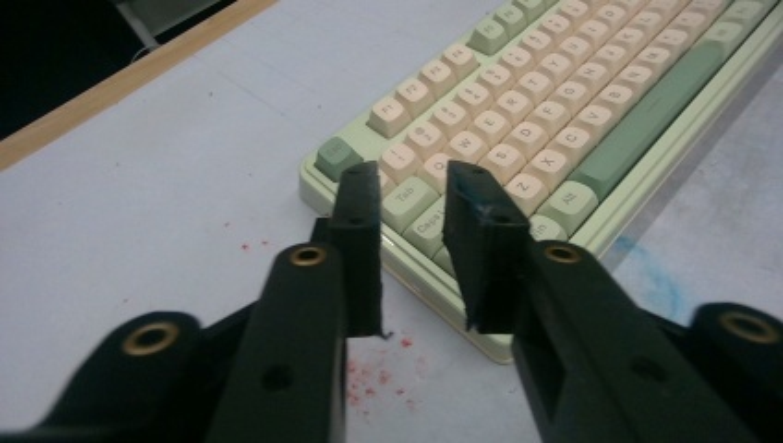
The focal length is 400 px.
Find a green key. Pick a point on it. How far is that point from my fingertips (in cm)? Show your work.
Where the fingertips would meet: at (409, 204), depth ≈ 10.8 cm
Green key: at (338, 157), depth ≈ 20.2 cm
Ahead = object depth − fingertip depth = 20.2 − 10.8 = 9.4 cm
Right of the fingertips ≈ -3.1 cm
Down from the fingertips ≈ -2.8 cm
Total distance = √(ahead² + right² + down²) = √(9.4² + (-3.1)² + (-2.8)²) = 10.3 cm
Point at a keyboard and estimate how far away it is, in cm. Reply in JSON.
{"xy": [569, 96], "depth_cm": 20.5}
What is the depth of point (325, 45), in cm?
33.7
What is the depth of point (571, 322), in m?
0.061
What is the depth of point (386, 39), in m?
0.324
